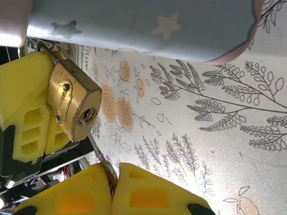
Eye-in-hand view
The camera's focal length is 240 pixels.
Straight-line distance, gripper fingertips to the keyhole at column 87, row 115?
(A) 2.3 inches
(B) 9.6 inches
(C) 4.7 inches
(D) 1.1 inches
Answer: (D)
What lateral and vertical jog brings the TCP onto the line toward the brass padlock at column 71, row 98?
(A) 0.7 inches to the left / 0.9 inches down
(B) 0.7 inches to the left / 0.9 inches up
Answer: (B)
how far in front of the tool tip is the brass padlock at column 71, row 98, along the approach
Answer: 0.9 inches
